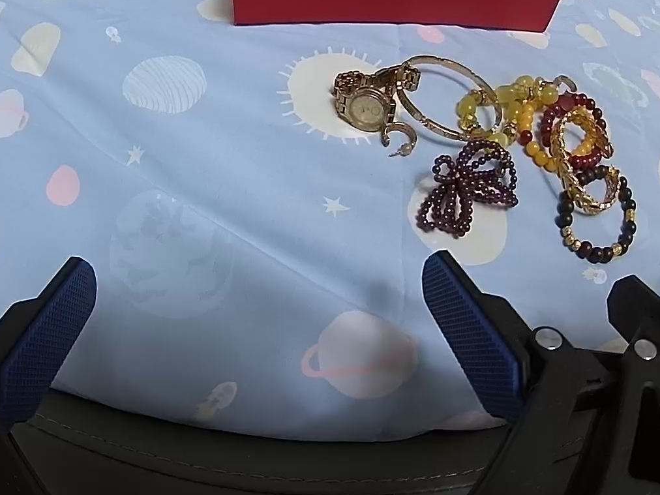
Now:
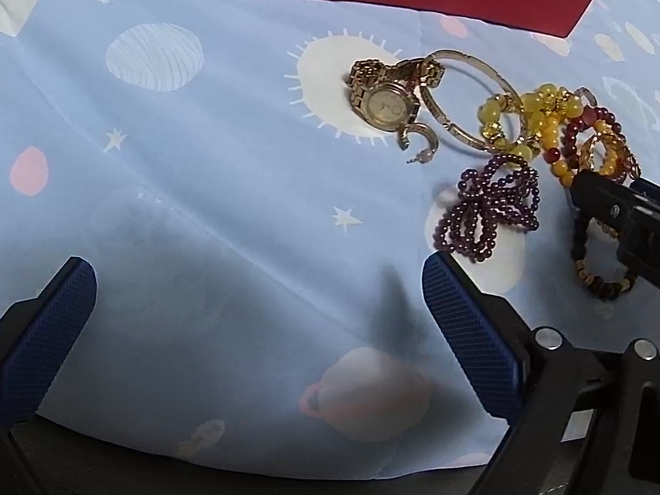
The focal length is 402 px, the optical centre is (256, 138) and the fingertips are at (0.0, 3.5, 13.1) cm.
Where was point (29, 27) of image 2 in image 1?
[52, 68]
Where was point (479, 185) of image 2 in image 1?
[455, 169]
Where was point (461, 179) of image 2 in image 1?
[435, 164]
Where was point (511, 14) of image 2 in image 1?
[487, 16]
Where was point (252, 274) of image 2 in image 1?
[254, 255]
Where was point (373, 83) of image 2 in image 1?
[353, 91]
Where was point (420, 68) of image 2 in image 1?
[397, 74]
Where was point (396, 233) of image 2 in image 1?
[381, 215]
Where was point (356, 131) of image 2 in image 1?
[342, 133]
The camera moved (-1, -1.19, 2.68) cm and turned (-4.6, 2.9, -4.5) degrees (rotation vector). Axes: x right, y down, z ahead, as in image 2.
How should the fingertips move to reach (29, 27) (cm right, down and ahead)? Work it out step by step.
Same point in image 1: (52, 68)
Lens distortion: too large to triangulate
Depth ≈ 18.6 cm
Right of the camera ≈ -12.2 cm
Down from the camera ≈ -6.0 cm
Offset = (right, down, depth) - fingertips = (-12.2, -6.0, 18.6) - (0.0, 3.5, 13.1) = (-12.2, -9.5, 5.5) cm
Between the fingers? no
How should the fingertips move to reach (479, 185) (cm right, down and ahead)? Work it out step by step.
Same point in image 1: (455, 169)
Lens distortion: too large to triangulate
Depth ≈ 14.4 cm
Right of the camera ≈ 9.0 cm
Down from the camera ≈ 1.9 cm
Offset = (right, down, depth) - fingertips = (9.0, 1.9, 14.4) - (0.0, 3.5, 13.1) = (9.0, -1.6, 1.3) cm
Between the fingers? no
